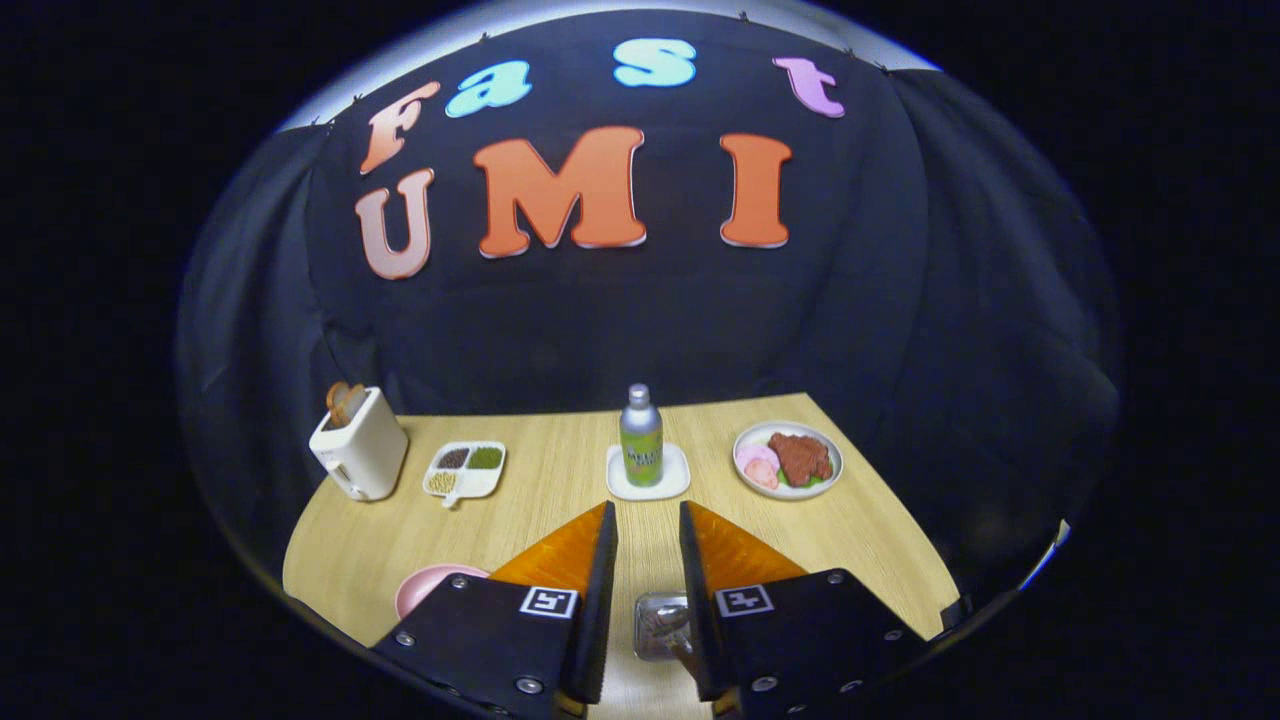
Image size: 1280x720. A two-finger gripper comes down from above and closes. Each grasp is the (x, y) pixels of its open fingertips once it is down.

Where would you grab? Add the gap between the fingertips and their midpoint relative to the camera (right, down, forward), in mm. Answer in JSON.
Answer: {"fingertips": [[618, 404], [662, 409]], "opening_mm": 66, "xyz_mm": [-13, 55, 462]}

